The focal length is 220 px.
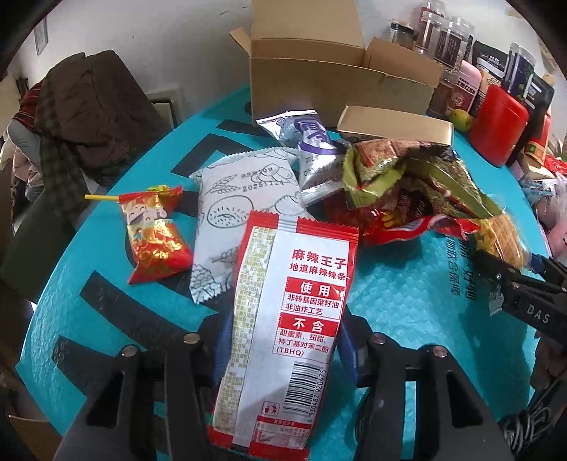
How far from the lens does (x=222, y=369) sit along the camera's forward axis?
0.245 feet

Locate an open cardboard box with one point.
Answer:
(333,70)

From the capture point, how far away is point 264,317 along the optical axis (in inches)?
3.59

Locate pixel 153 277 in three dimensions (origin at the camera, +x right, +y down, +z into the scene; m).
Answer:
(-0.084, 0.024, 0.123)

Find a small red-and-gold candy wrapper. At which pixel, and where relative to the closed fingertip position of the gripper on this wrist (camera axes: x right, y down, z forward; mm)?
[152,237], offset (-79, -36, -14)

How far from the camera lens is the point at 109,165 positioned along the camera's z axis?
0.467 m

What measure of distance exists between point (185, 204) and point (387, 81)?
24.4cm

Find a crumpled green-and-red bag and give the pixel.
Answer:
(408, 183)

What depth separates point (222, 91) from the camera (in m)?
0.597

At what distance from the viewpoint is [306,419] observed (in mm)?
75

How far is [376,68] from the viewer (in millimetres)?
288

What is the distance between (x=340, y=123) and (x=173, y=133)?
0.190 metres

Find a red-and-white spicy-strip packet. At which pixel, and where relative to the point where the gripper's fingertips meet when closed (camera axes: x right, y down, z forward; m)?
(284, 320), offset (0.001, 0.000, -0.040)

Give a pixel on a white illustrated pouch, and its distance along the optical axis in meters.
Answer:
[230,212], 0.120 meters

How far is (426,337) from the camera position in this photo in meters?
0.111

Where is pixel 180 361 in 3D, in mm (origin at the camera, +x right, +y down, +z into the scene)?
(-35, 41, 60)

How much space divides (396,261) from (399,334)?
5.3 centimetres

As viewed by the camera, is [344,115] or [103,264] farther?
[344,115]

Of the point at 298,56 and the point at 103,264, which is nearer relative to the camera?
the point at 103,264

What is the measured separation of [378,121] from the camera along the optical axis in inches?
5.98

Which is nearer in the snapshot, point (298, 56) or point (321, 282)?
point (321, 282)

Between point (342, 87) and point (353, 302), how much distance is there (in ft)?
0.695

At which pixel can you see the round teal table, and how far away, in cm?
(400, 301), 12.5 cm
